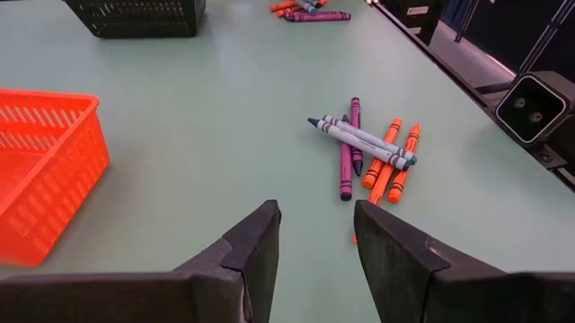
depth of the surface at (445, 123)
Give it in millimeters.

Looks like 269 millimeters.

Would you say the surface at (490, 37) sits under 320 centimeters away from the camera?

Yes.

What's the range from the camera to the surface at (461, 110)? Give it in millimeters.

Its depth is about 281 millimeters.

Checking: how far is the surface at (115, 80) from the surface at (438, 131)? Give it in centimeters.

About 33.9 centimeters apart.

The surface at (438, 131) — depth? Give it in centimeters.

26.2 centimeters, roughly.

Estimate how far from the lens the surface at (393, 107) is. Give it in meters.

Roughly 0.286 meters.

